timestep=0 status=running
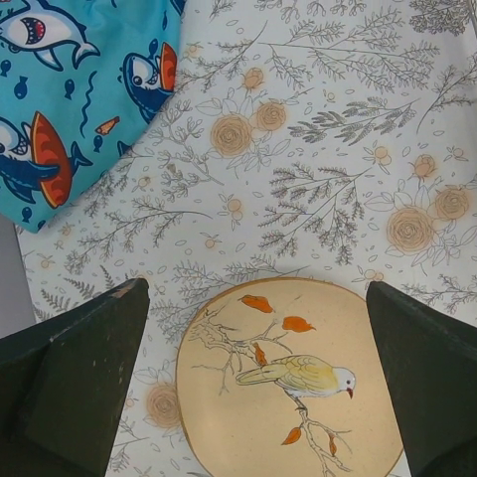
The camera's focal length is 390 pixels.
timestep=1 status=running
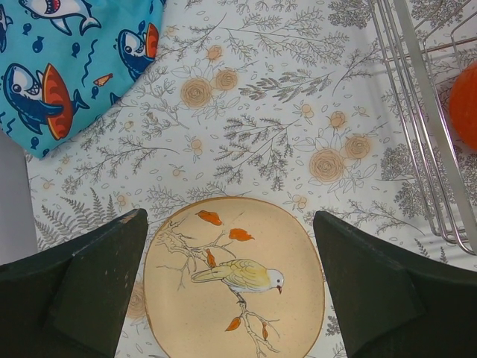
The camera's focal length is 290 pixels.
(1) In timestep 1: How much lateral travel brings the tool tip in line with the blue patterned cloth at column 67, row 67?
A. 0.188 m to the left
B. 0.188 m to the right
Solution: A
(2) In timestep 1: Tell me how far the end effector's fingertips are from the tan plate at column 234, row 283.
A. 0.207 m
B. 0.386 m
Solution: A
